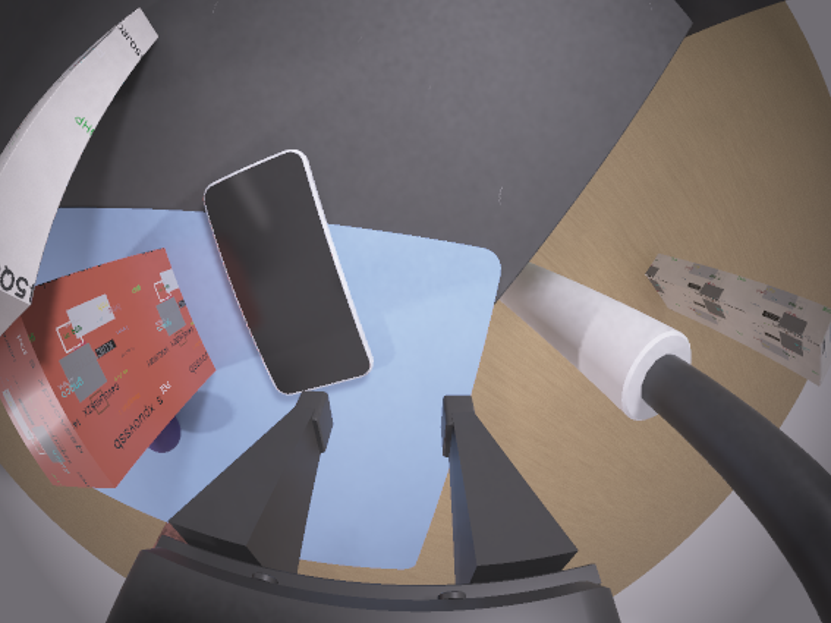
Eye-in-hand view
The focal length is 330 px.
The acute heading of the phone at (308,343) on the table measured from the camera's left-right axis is 74 deg.
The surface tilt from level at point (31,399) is 0 deg.
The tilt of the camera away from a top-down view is 18 deg.
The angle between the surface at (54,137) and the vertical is 0 deg.
